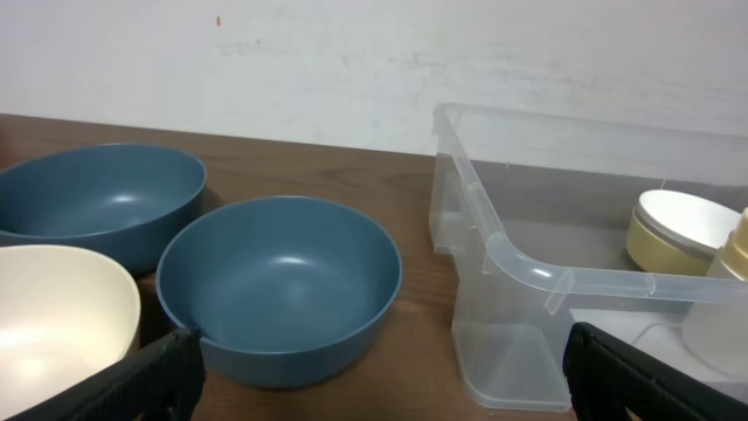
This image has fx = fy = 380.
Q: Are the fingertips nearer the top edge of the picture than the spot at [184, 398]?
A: Yes.
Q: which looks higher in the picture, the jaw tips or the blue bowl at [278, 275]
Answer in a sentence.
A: The blue bowl at [278, 275] is higher in the picture.
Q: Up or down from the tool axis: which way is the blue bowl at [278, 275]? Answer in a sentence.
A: Move the gripper down.
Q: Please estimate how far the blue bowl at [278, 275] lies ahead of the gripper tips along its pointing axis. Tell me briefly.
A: About 210 millimetres, forward only.
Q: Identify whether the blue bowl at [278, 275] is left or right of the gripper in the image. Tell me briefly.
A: The blue bowl at [278, 275]? left.
